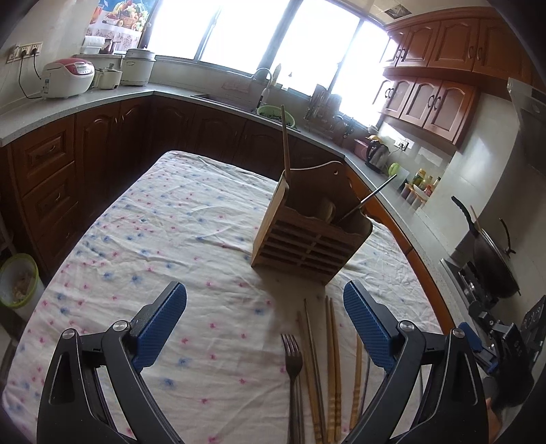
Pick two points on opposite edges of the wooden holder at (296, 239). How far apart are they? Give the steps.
Actual span ≈ 18.7 cm
Edge pixels: (297, 274), (341, 163)
Span in the image = √((341 - 297)² + (274 - 163)²) = 119 px
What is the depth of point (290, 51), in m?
1.490
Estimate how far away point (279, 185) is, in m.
0.298
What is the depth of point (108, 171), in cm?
100.0
